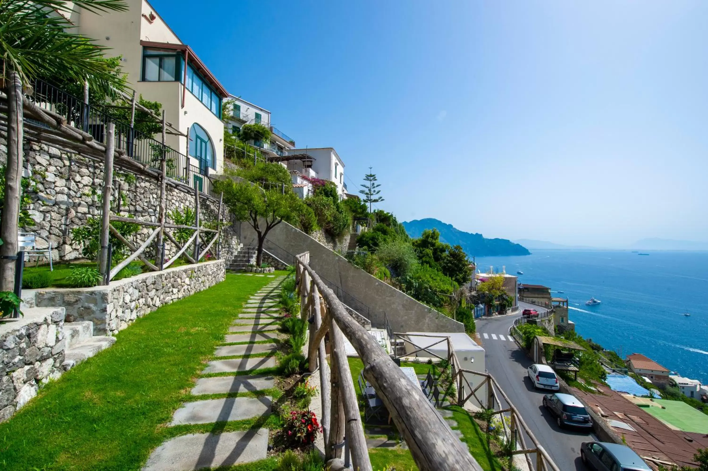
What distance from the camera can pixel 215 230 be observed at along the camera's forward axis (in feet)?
42.1

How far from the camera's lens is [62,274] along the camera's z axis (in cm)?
659

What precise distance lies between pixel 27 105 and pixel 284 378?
564 cm

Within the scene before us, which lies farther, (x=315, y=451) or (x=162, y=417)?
(x=162, y=417)

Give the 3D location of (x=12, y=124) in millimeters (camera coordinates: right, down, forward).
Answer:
(-4773, -1556, 4605)

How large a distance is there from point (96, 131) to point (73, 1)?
6397mm

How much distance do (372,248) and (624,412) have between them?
18.8 metres

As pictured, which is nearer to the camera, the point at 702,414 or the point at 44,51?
the point at 44,51

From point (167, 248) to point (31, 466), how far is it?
1056 centimetres

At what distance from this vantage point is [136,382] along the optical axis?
4246mm

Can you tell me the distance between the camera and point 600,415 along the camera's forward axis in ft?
53.5

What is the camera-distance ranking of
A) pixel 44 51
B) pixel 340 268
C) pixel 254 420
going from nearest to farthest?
1. pixel 254 420
2. pixel 44 51
3. pixel 340 268

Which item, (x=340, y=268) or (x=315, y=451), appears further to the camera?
(x=340, y=268)

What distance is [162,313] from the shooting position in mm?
7672

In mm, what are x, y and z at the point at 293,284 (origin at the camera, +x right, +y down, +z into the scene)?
(-1865, 1501, 10148)

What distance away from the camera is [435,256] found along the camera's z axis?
35781 mm

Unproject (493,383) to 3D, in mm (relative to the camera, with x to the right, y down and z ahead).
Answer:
(4033, 4264, 9500)

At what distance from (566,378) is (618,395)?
298cm

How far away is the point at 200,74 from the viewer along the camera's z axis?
710 inches

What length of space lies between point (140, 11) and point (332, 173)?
29867 mm

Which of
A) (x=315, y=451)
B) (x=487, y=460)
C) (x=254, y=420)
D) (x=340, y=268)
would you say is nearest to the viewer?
(x=315, y=451)

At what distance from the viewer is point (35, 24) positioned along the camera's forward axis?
492 centimetres

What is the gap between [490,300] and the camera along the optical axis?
150 ft
